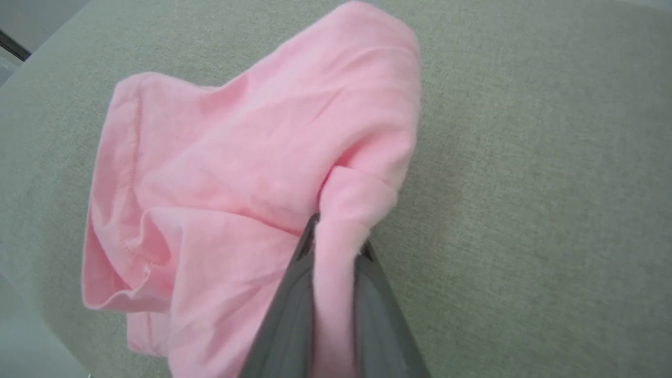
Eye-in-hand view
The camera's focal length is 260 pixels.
Looking at the spot at <160, 335> and the garment @ <237, 174>, what sits nearer the lens is the garment @ <237, 174>.
From where the picture was taken, the spot at <414, 285> is about 134 millimeters away.
Depth-wise, of the spot at <327, 284> and the spot at <115, 280>, the nearer is the spot at <327, 284>.
The camera is separated from the spot at <591, 213> by 134 millimeters.
The spot at <147, 318> sits 130 millimeters from the camera.
The spot at <60, 364> is at a depth of 177 millimeters.
